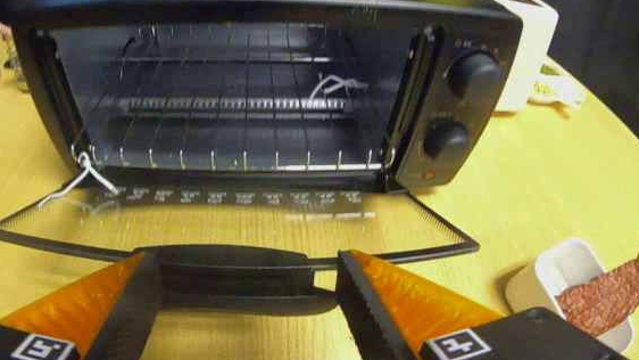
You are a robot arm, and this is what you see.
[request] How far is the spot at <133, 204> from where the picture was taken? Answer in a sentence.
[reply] The distance between the lens and the spot at <133, 204> is 28.0cm.
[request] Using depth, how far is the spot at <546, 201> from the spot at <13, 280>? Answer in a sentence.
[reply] From the spot at <546, 201> to the spot at <13, 280> it is 48.3cm.
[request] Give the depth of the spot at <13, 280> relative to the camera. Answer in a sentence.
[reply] The spot at <13, 280> is at a depth of 20.6cm.
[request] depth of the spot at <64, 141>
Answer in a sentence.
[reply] The photo places the spot at <64, 141> at a depth of 21.6cm.
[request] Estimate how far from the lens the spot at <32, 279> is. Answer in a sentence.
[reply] Seen from the camera, the spot at <32, 279> lies at a depth of 21.3cm.
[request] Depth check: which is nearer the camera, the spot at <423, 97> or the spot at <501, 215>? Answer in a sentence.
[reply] Of the spot at <423, 97> and the spot at <501, 215>, nearest the camera position is the spot at <423, 97>.
